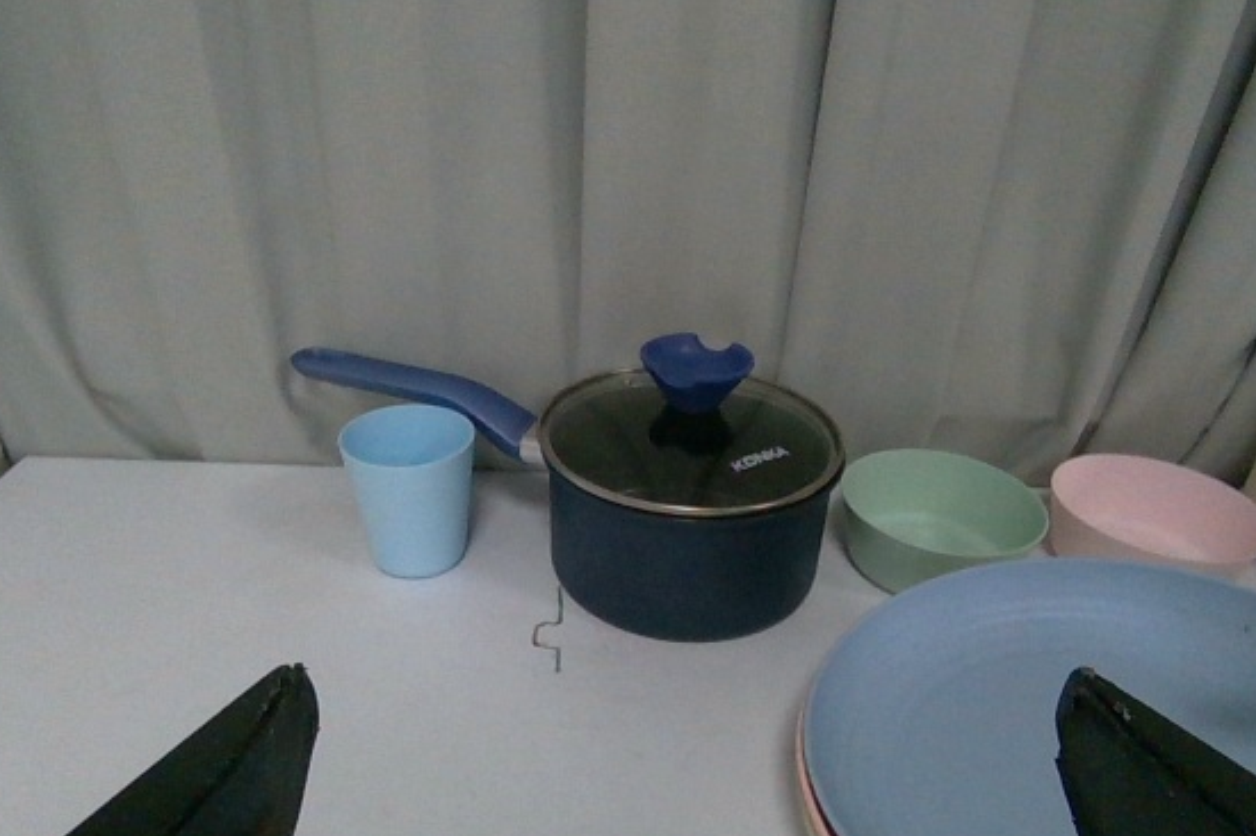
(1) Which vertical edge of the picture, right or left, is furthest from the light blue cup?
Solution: right
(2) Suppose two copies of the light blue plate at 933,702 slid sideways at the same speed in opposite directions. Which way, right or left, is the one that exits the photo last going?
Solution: left
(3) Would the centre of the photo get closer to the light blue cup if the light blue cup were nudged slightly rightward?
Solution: yes
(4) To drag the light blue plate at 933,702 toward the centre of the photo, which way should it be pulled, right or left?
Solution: left
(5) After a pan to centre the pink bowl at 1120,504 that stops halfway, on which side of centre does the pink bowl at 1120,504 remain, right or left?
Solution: right
